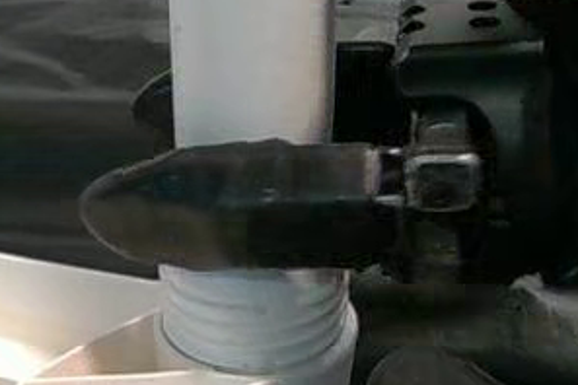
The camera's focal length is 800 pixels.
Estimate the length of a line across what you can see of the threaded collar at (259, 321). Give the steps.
Actual span ≈ 5.2 cm
Edges: (158, 319), (357, 324)
Span in pixels = √((357 − 158)² + (324 − 319)²) = 199 px
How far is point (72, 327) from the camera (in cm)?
22.4
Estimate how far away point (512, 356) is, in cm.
24.2
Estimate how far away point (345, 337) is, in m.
0.205
